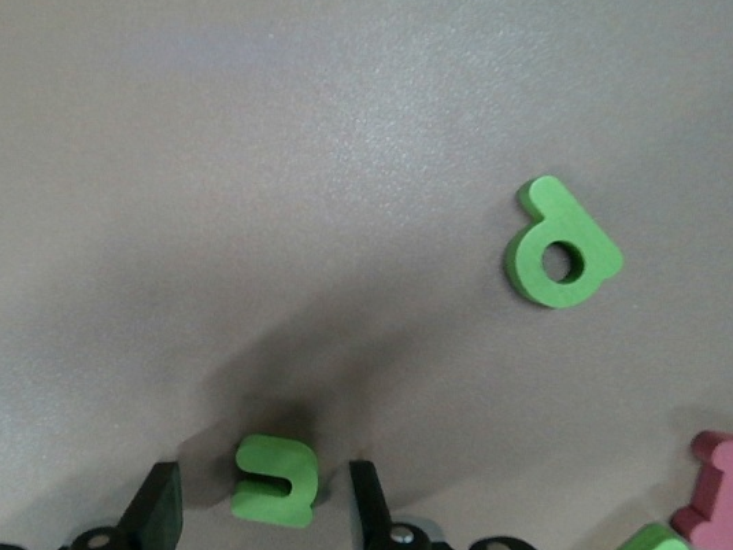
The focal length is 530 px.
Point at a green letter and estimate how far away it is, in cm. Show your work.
Location: (303, 482)
Edge pixels: (269, 523), (281, 437)
Size in the image = sqrt((281 - 269)^2 + (523 - 437)^2) = 87 px
True size: about 2.5 cm
Distance from the camera = focal length * true size / size in the image = 530 * 2.5 / 87 = 15.2 cm
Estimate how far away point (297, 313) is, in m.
0.15
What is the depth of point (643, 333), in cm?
14.5
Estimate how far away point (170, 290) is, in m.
0.15
